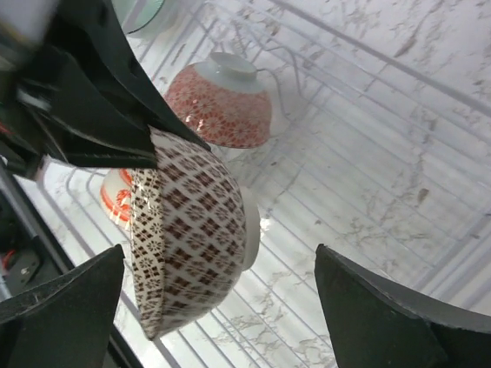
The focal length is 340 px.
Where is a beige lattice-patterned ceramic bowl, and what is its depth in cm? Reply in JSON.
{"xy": [190, 219], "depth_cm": 14.6}
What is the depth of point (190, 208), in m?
0.147
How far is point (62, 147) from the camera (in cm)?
16.1
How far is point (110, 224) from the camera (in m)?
0.503
